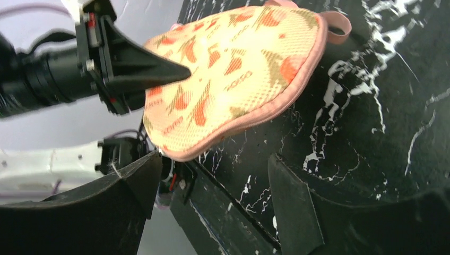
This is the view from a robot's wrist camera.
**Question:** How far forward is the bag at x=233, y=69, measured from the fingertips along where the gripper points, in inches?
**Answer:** 2.7 in

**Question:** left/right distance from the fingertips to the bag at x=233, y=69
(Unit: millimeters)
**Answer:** 15 mm right

